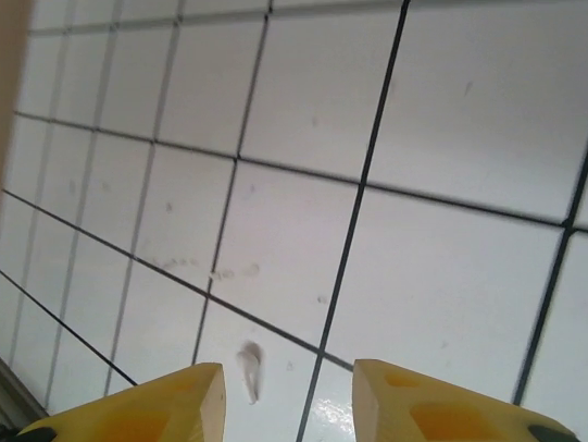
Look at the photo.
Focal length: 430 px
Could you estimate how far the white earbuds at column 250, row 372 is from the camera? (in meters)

0.279 meters

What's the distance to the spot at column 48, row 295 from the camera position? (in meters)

0.452 meters

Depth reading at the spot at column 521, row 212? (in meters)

0.195 meters

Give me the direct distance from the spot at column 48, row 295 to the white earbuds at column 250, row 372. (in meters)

0.294 meters

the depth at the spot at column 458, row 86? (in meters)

0.214 meters

